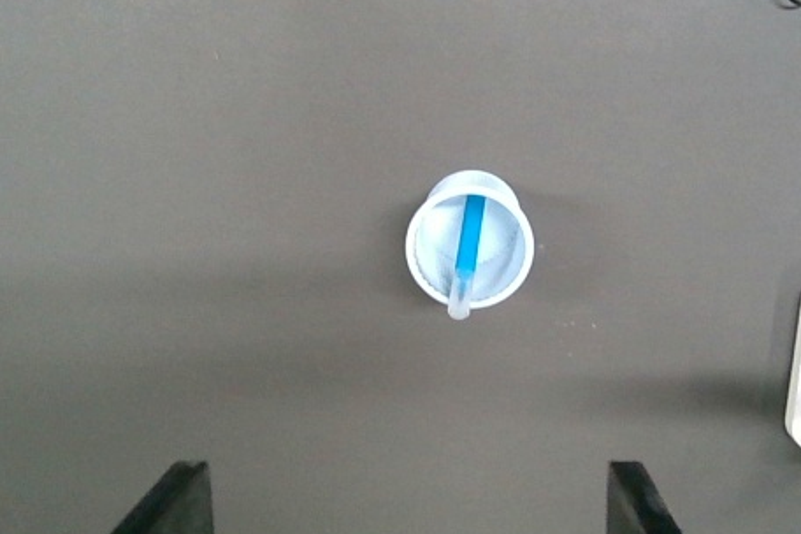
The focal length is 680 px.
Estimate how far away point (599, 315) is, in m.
0.592
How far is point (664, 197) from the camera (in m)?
0.563
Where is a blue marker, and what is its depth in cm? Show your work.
Location: (476, 204)
Edge pixels: (457, 319), (475, 195)
Apparent span = sqrt((475 - 457)^2 + (319 - 195)^2) = 125 px
Real span ≈ 9.5 cm
Depth = focal length * real span / apparent span = 680 * 9.5 / 125 = 51.7 cm
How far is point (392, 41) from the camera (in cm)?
53.9
